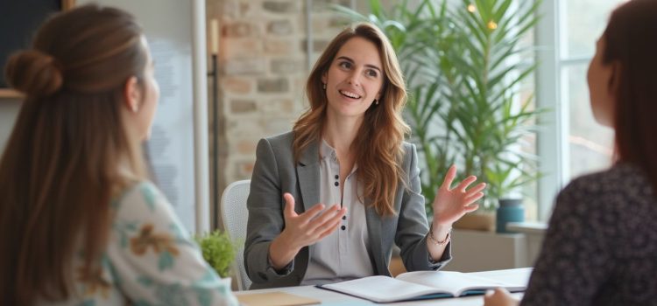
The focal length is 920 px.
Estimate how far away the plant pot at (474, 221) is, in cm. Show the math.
Edges: (453, 224), (495, 226)
Real span ≈ 18.8 cm
Apparent span = sqrt((495 - 453)^2 + (226 - 224)^2) = 42 px
Distance from the camera = focal length * real span / apparent span = 920 * 18.8 / 42 = 411.8 cm
